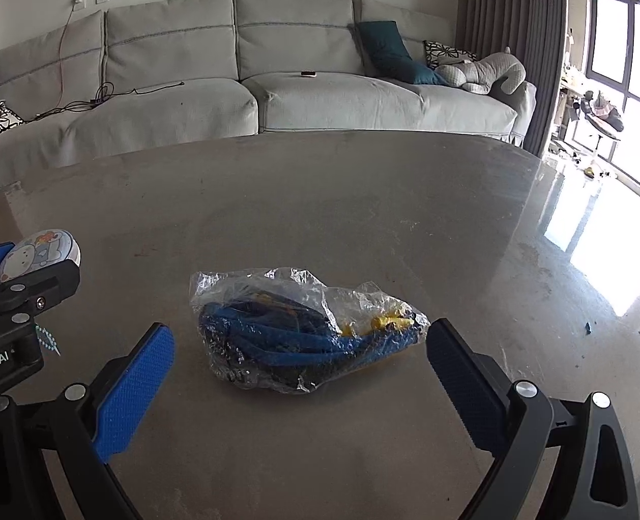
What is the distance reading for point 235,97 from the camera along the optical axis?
998mm

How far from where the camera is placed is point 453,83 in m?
1.417

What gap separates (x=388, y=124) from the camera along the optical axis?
1.218 meters

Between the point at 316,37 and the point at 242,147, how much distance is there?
4.608 ft

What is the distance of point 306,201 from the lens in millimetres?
355

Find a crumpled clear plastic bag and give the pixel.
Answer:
[300, 333]

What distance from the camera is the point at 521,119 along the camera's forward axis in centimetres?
146.1

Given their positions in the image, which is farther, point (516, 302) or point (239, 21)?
point (239, 21)

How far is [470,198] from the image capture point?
395mm

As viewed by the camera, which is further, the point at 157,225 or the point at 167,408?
the point at 157,225

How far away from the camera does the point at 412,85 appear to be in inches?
51.19

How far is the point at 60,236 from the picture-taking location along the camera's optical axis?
0.404ft

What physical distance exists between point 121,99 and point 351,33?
1324 mm

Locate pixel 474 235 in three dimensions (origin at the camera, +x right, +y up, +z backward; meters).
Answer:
(0.176, 0.026, -0.325)

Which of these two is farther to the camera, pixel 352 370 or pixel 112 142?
pixel 112 142

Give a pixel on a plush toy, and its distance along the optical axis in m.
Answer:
(484, 74), 1.420 m

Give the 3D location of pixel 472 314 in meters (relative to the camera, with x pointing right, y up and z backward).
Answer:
(0.126, -0.046, -0.234)

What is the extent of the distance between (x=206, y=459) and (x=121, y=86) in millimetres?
1665

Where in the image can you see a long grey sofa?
(250, 94)

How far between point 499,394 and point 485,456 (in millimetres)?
125
